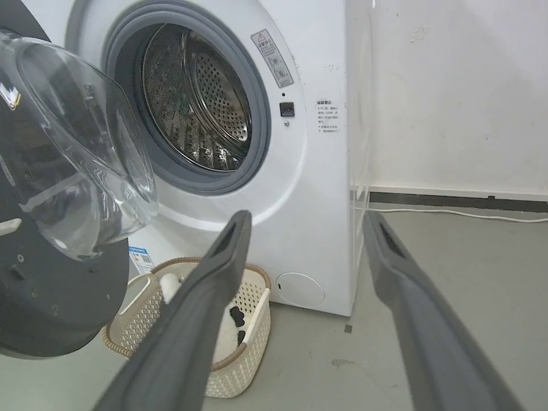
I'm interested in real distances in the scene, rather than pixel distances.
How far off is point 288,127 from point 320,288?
0.34 m

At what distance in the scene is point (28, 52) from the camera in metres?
0.31

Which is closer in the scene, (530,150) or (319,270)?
(319,270)

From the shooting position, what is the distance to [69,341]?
297 millimetres

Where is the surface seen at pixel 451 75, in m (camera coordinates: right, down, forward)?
(0.499, -0.368, 0.732)

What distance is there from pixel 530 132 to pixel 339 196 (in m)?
0.71

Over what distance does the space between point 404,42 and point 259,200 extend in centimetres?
62.5

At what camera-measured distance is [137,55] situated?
0.54 m

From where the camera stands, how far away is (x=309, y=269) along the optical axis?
0.57 m

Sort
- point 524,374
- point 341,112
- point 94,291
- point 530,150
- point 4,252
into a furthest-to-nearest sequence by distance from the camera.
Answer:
point 530,150 > point 524,374 > point 341,112 > point 94,291 > point 4,252

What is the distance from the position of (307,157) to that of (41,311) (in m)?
0.36

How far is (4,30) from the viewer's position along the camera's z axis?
1.026 ft

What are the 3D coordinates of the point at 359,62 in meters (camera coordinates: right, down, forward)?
(0.143, -0.240, 0.452)

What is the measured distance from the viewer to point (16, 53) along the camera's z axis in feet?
0.97

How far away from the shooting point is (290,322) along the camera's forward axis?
66.2 centimetres

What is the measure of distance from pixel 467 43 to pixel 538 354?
75.5 centimetres

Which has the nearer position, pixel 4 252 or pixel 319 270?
pixel 4 252

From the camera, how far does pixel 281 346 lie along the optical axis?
61.7cm

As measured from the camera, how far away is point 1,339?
24.6cm

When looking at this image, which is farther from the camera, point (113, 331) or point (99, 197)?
point (113, 331)

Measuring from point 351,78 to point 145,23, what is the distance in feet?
1.09

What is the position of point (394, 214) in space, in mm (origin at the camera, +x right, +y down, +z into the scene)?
(425, 30, 953)

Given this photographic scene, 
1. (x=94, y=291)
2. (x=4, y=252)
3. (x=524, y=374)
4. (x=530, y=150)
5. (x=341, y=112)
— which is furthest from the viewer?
(x=530, y=150)
